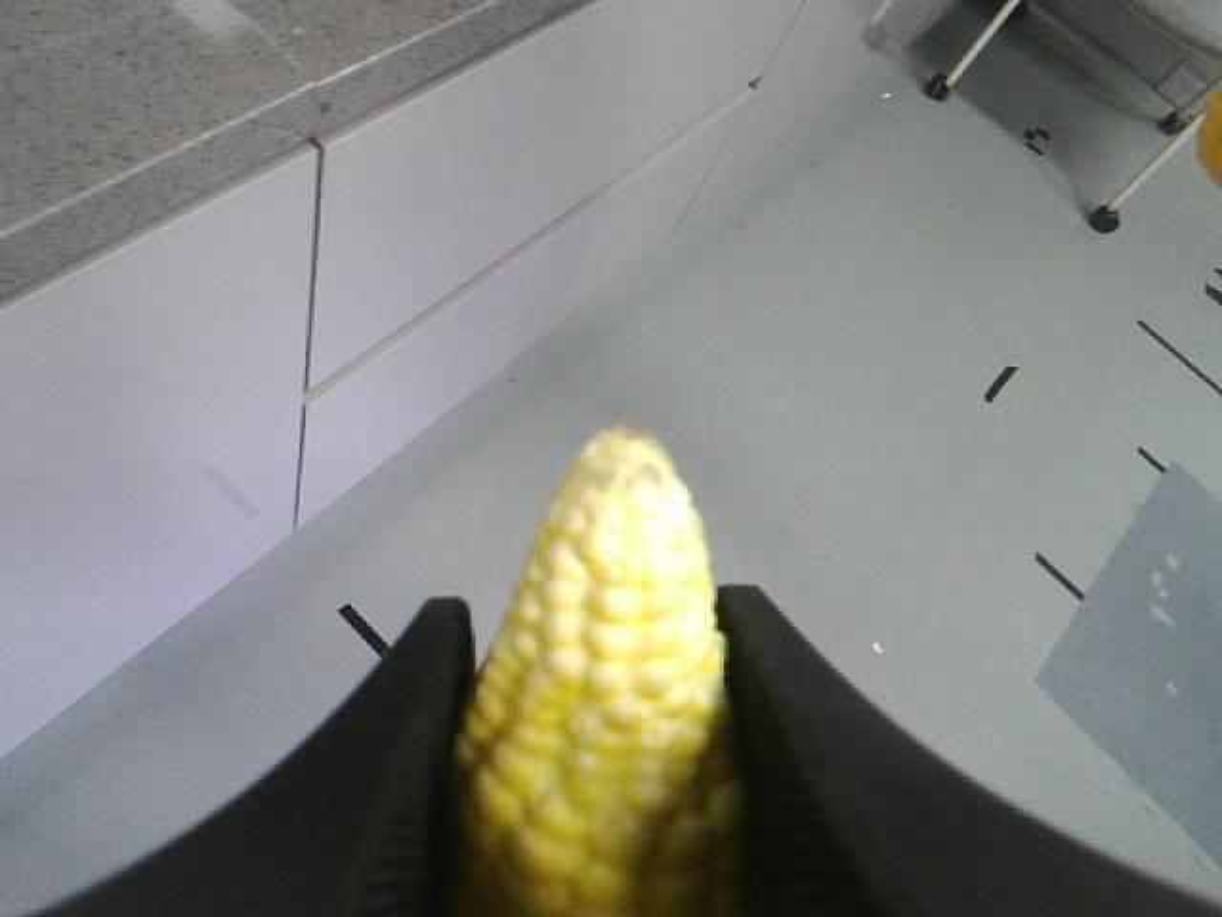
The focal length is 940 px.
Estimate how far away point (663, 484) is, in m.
0.096
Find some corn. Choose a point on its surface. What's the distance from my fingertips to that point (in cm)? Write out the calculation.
Where the fingertips would meet: pixel (592, 648), depth: about 12.0 cm
Corn: pixel (596, 784), depth: about 8.2 cm
Ahead = object depth - fingertip depth = 8.2 - 12.0 = -3.8 cm
Right of the fingertips: about 0.0 cm
Down from the fingertips: about 0.2 cm
Straight-line distance = sqrt(ahead^2 + right^2 + down^2) = sqrt((-3.8)^2 + 0.0^2 + 0.2^2) = 3.8 cm
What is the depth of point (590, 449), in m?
0.104
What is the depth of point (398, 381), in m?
1.018
